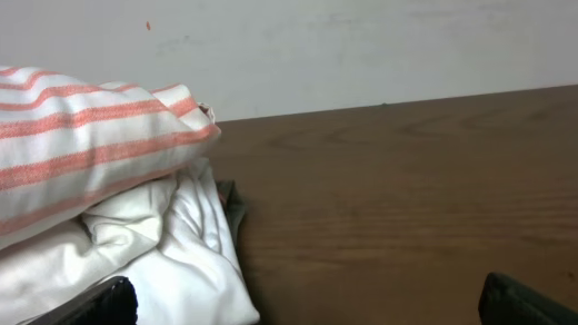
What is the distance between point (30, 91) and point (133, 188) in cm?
7.1

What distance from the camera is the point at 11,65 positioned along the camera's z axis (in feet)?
1.878

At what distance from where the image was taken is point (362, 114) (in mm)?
596

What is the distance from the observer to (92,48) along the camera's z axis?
564mm

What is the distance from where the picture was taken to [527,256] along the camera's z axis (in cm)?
30.5

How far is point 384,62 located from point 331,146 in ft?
0.597

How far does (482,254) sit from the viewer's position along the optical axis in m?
0.314

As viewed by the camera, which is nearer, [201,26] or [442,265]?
[442,265]

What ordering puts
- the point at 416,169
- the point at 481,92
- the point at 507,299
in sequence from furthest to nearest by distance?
the point at 481,92 → the point at 416,169 → the point at 507,299

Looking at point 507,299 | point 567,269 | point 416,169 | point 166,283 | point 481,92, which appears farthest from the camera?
point 481,92

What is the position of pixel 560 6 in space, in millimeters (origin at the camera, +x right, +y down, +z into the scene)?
(426, -245, 547)

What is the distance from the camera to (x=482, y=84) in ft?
1.988

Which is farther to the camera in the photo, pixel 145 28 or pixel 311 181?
pixel 145 28

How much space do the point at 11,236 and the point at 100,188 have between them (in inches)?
1.64

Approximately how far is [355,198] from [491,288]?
0.316 metres

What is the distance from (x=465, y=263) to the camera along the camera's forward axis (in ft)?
1.009

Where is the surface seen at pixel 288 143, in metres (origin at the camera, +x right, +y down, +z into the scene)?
(0.000, -0.029, 0.535)

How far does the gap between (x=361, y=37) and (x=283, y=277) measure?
15.91 inches

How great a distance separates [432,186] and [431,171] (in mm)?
30

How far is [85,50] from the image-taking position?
565 mm

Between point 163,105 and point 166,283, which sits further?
point 163,105

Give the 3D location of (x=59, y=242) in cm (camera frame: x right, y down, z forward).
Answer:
(-11.8, 4.1, 18.8)

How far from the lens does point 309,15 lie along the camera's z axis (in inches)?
21.52
